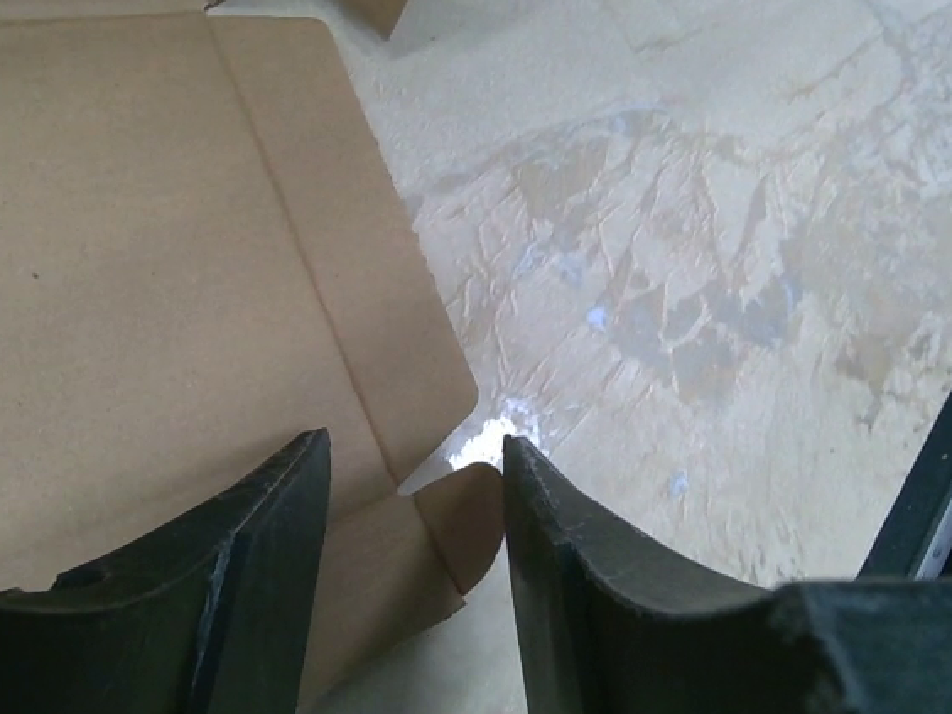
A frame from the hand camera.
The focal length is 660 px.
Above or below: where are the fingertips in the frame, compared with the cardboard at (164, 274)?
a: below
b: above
a
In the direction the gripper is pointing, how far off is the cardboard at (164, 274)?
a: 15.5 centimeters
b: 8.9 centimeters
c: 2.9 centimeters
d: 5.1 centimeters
c
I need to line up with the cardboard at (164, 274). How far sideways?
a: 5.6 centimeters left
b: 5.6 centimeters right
a
